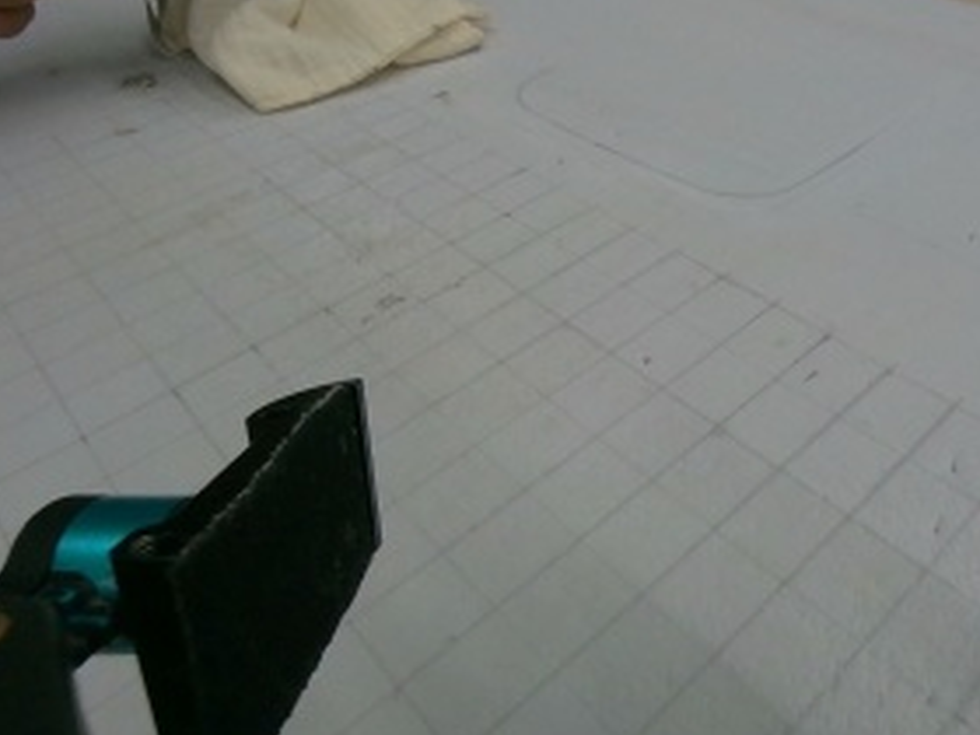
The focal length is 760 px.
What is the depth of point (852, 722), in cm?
13.9
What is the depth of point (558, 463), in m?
0.186
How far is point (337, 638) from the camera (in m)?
0.156
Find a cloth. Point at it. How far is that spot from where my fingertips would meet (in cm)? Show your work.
Where the fingertips would meet: at (668, 432), depth ≈ 11.2 cm
Cloth: at (295, 40), depth ≈ 34.7 cm
Ahead = object depth − fingertip depth = 34.7 − 11.2 = 23.5 cm
Right of the fingertips ≈ -15.2 cm
Down from the fingertips ≈ -16.6 cm
Total distance = √(ahead² + right² + down²) = √(23.5² + (-15.2)² + (-16.6)²) = 32.5 cm
